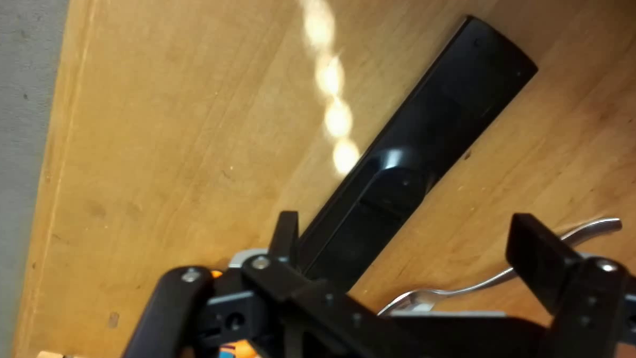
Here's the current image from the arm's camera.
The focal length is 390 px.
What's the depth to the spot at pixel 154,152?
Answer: about 230 millimetres
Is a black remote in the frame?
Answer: yes
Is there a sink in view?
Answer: no
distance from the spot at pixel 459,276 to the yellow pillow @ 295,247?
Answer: no yellow pillow in this image
